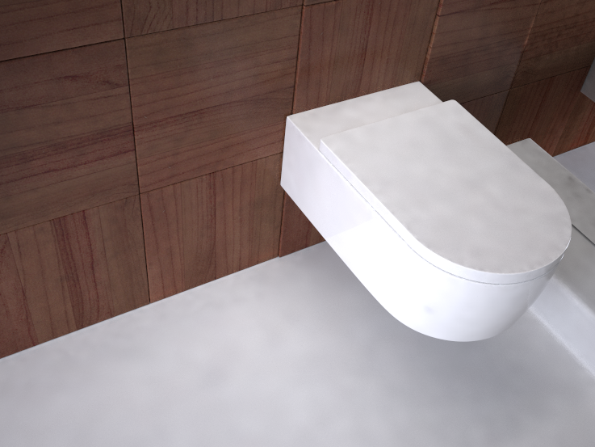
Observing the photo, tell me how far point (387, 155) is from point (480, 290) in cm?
31

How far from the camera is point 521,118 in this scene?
1714 millimetres

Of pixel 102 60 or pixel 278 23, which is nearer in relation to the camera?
pixel 102 60

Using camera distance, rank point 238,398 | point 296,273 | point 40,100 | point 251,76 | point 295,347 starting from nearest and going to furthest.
1. point 40,100
2. point 251,76
3. point 238,398
4. point 295,347
5. point 296,273

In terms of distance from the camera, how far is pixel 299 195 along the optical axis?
1.45m

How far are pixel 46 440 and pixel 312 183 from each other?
680 mm

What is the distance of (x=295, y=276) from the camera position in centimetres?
165

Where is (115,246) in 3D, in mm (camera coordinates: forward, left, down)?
(1393, 348, 44)

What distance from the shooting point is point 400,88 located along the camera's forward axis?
151 centimetres

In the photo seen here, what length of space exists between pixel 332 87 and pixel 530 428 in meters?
0.79

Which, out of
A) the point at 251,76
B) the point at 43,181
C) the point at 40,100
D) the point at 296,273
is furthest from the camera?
the point at 296,273

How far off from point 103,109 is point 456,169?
2.01 ft

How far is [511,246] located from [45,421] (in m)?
0.90

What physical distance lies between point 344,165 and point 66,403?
27.2 inches

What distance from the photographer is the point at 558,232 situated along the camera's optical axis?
119cm

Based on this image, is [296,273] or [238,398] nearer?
[238,398]

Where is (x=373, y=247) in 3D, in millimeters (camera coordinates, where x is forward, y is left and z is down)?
(1261, -135, 43)

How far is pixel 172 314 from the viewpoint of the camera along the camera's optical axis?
5.07 feet

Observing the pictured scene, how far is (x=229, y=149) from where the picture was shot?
138 cm

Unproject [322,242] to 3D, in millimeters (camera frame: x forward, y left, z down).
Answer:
(1738, -61, 47)

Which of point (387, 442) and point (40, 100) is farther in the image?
point (387, 442)

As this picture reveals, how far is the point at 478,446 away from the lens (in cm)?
137

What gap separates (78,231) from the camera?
1.32m
